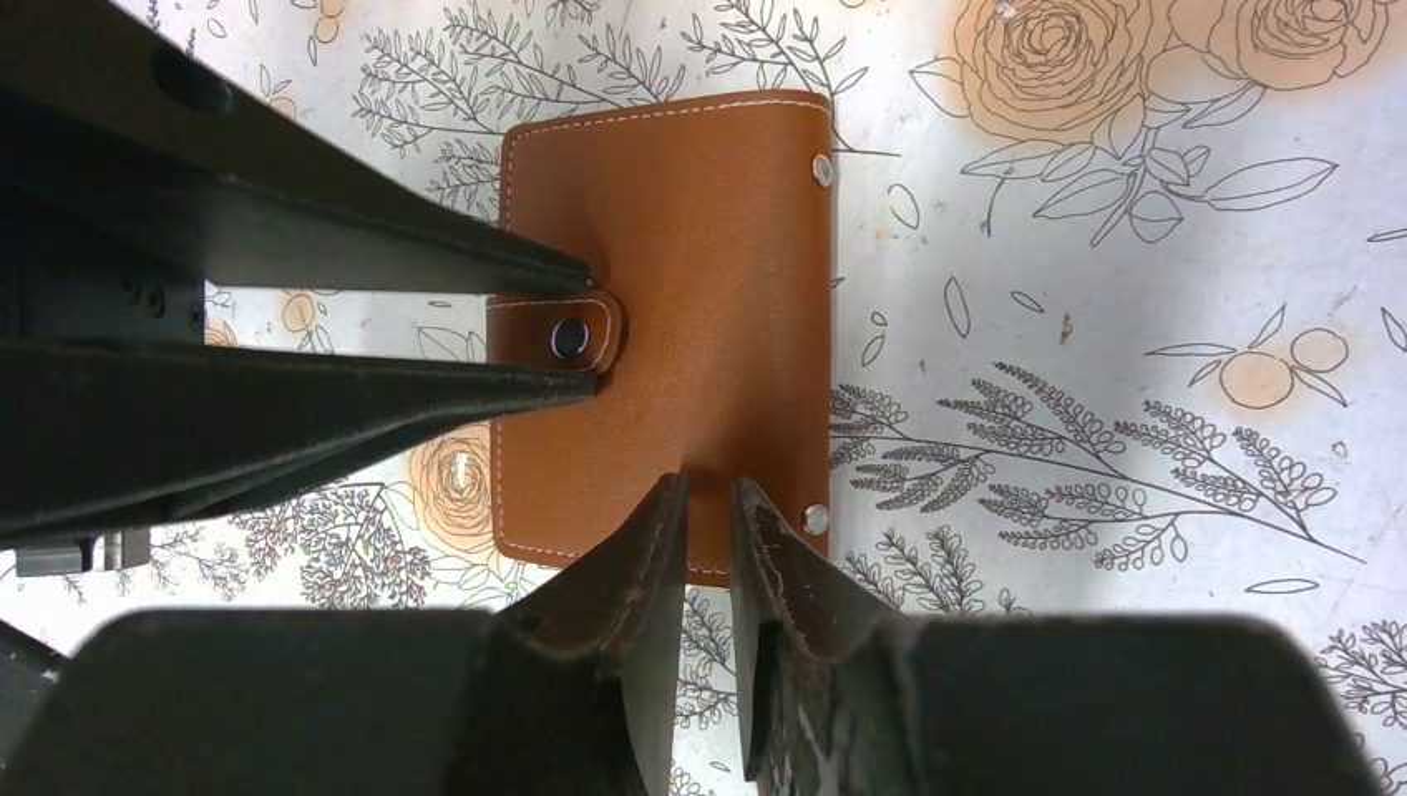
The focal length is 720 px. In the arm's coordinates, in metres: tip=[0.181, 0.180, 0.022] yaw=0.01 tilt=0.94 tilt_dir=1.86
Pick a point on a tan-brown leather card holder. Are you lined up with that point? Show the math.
Tan-brown leather card holder: at (676, 189)
Going straight down, the gripper lands at: (717, 491)
Gap right in the image ≈ -0.008 m
Gap up in the image ≈ 0.066 m
Image right, in the arm's axes = (cos(yaw), sin(yaw)) = (cos(0.01), sin(0.01)) = (1.000, 0.010)
Image up, in the arm's axes = (-sin(yaw), cos(yaw)) = (-0.010, 1.000)
Move = gap right × image right + gap up × image up = -0.008 × (1.000, 0.010) + 0.066 × (-0.010, 1.000) = (-0.009, 0.066) m
New position = tip + move = (0.181, 0.180) + (-0.009, 0.066) = (0.172, 0.246) m
Distance to move = √((-0.009)² + 0.066²) = 0.067 m
Lined up (within 0.02 m)? 0.067 ≥ 0.02, so no
